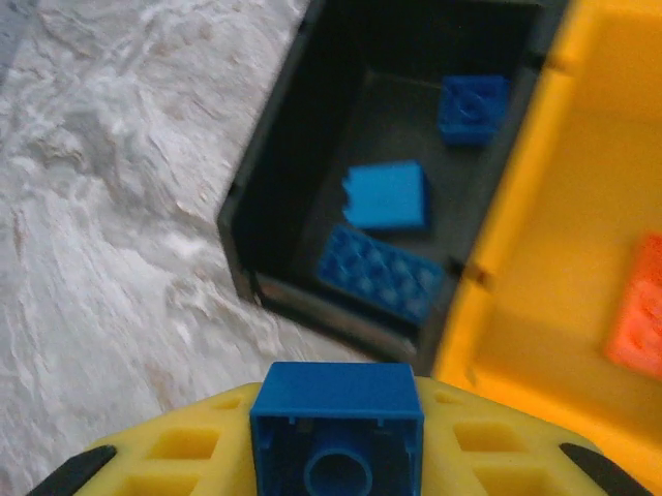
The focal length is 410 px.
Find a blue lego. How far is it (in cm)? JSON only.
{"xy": [336, 428], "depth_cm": 7.4}
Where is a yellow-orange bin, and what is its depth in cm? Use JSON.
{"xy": [577, 198], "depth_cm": 21.2}
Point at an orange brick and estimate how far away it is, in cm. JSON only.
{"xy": [635, 343], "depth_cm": 18.5}
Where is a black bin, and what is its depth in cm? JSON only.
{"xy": [357, 92], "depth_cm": 26.4}
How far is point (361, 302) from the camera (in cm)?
22.2
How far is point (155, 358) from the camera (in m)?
0.29
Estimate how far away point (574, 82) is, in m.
0.16
